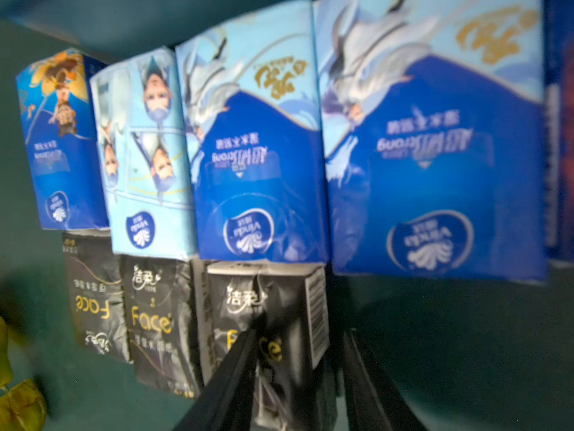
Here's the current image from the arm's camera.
Q1. How far is the spot at (165, 197) from where the picture was taken?
A1. 9.3 cm.

Q2. What's the z-distance of the end black packet located at (269, 299) from the camera?
A2. Looks like 8.3 cm.

Q3. please estimate depth for the spot at (293, 113)
A3. Roughly 7.1 cm.

Q4. how far apart the spot at (165, 197) and the end black packet located at (269, 299)
A4. Around 5.3 cm.

Q5. Can you measure the spot at (164, 276) to the spot at (234, 75)?
A5. It comes to 7.9 cm.

Q6. Please compare the spot at (234, 75) and the spot at (114, 368) and say which is nearer to the camera.
A6. The spot at (234, 75) is nearer.

Q7. Of the spot at (353, 230) and the spot at (164, 276), which lies nearer to the camera?
A7. The spot at (353, 230) sits closer.

Q8. Depth estimate for the spot at (509, 89), please.
A8. Estimated at 5.2 cm.

